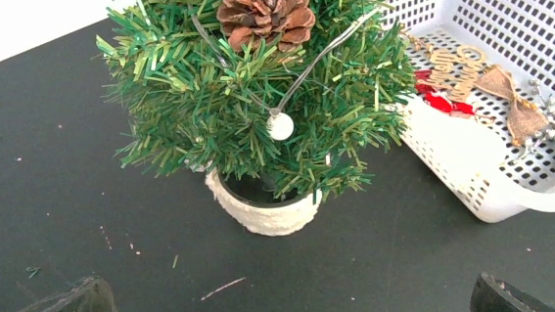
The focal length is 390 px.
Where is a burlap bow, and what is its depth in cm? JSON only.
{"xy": [527, 120], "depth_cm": 42.1}
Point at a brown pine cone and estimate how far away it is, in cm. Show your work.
Location: (266, 7)
Edges: (217, 8), (310, 8)
Size in the image = 310 − 217 = 93 px
True size ≈ 4.3 cm
Distance = focal length × true size ÷ size in the image = 390 × 4.3 ÷ 93 = 18.0 cm
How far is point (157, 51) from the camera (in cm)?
18.6
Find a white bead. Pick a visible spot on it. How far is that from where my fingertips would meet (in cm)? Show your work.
Where the fingertips would meet: pixel (295, 298), depth ≈ 9.6 cm
White bead: pixel (281, 126), depth ≈ 21.1 cm
Ahead = object depth − fingertip depth = 21.1 − 9.6 = 11.5 cm
Right of the fingertips ≈ -0.7 cm
Down from the fingertips ≈ -5.5 cm
Straight-line distance = √(ahead² + right² + down²) = √(11.5² + (-0.7)² + (-5.5)²) = 12.8 cm
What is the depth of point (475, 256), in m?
0.354
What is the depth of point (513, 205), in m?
0.319
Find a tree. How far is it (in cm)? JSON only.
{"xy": [252, 75], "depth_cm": 16.4}
